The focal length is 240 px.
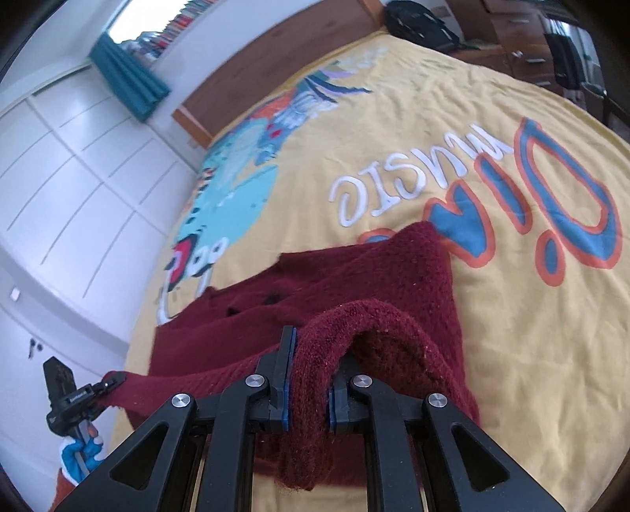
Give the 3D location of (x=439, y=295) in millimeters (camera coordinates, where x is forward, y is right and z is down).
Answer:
(167, 98, 22)

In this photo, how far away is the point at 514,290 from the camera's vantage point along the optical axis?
0.470ft

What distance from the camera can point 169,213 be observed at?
138.3 centimetres

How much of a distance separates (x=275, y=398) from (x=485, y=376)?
0.502ft

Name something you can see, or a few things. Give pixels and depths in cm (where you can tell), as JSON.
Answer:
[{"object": "sweater", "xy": [393, 275], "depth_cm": 19.9}, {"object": "black backpack", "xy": [417, 19]}]

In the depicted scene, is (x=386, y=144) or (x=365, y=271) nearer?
(x=365, y=271)

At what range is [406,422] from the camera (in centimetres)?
6.2

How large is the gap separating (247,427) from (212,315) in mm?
314

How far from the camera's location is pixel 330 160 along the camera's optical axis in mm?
424

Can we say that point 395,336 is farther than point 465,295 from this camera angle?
No

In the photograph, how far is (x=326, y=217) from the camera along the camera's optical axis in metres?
0.336

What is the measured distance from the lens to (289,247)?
34.3cm

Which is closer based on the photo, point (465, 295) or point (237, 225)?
point (465, 295)

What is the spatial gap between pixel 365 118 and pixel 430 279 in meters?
0.451

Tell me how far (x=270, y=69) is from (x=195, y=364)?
152.5 centimetres

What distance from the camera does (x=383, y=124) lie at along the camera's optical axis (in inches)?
15.95

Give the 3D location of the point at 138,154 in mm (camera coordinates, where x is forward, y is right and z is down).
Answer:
(1248, -1201, -781)

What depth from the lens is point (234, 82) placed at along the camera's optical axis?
3.758ft
